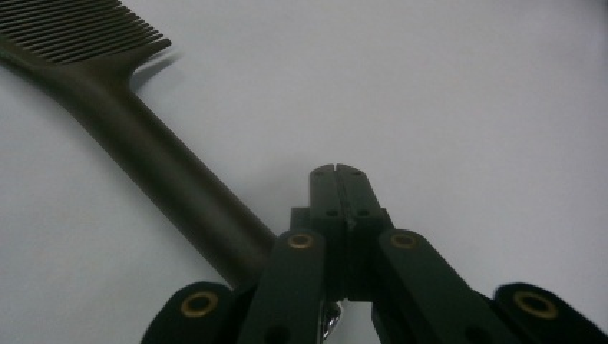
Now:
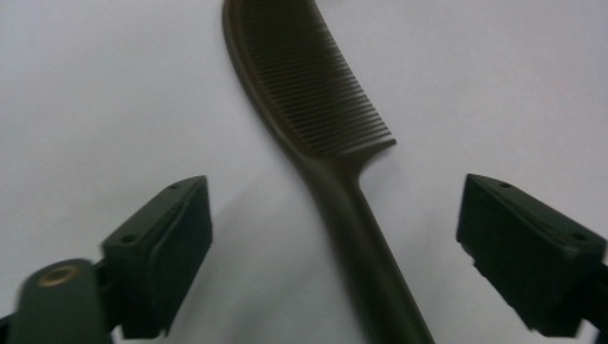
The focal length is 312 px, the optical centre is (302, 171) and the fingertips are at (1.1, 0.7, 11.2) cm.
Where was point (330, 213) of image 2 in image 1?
[95, 124]
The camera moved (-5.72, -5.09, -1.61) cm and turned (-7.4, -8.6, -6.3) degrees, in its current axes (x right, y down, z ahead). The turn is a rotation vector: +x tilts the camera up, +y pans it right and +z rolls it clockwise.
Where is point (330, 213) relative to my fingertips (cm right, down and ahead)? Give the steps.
Same point in image 1: (95, 124)
Lens distortion: small
Without the rotation = (95, 124) rotated by (7.4, 8.6, 6.3) degrees = (160, 68)
Parallax in x = 160 - 330 = -170 px
Pixels from centre = 160 - 302 = -142 px
Depth = (focal length × move right - pixels from centre × move ahead) / parallax = (312 × (-5.72) - (-142) × (-1.61)) / (-170) = (-1784.64 - 228.62) / (-170) = -2013.26 / (-170) = 11.8 cm
Right of the camera = (x - centre x) × depth / focal length = (330 - 302) × 11.8 / 312 = 1.1 cm
Down from the camera = (y - centre y) × depth / focal length = (213 - 171) × 11.8 / 312 = 1.6 cm
Offset = (right, down, depth) - fingertips = (1.1, 1.6, 11.8) - (1.1, 0.7, 11.2) = (0.0, 0.9, 0.6) cm
Would closing now pinch that exact spot? maybe
